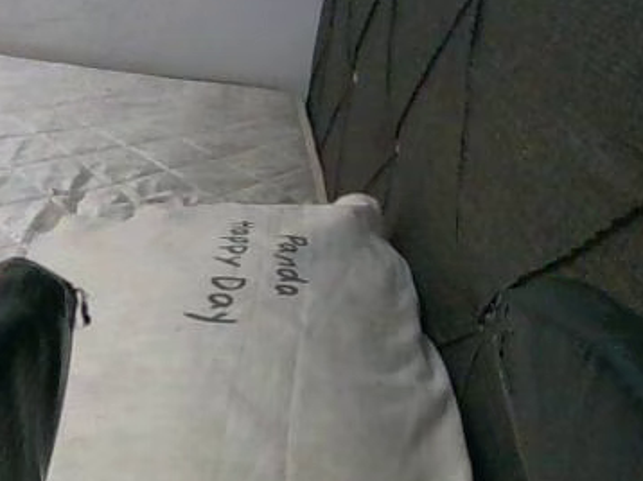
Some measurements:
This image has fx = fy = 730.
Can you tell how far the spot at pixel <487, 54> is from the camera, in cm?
50.2 centimeters

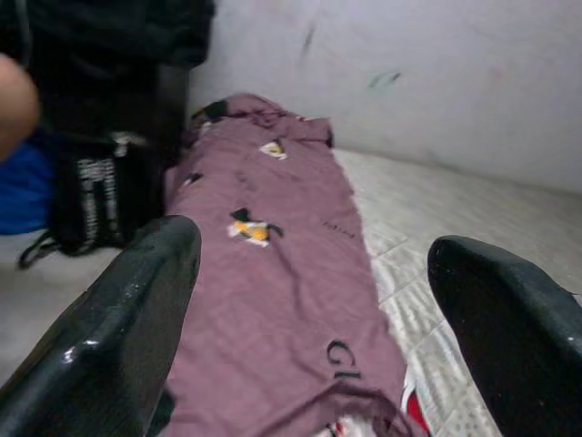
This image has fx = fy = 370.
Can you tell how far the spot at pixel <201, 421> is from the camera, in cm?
38.6 centimeters

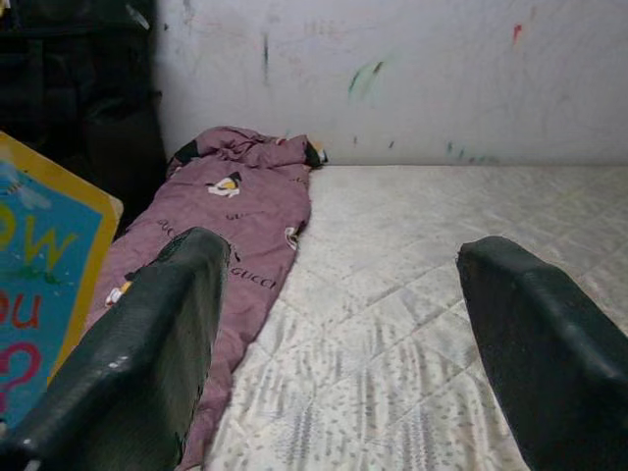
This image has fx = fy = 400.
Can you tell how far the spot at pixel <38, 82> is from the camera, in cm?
90.4 centimeters

